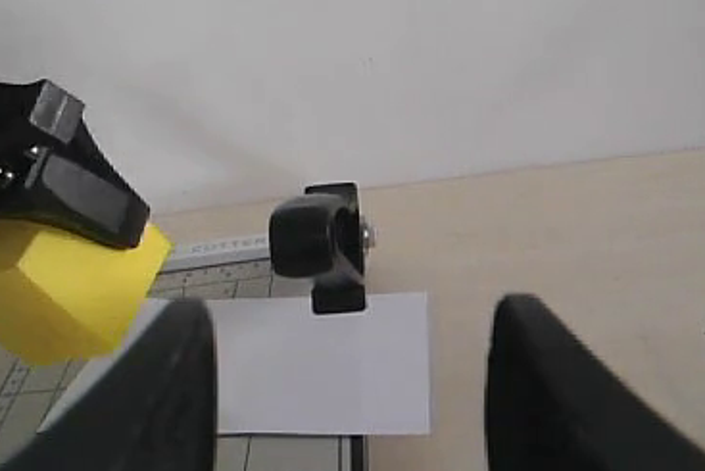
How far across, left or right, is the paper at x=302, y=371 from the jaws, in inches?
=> left 0.9
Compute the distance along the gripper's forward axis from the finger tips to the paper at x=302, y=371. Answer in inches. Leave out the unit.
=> 11.1
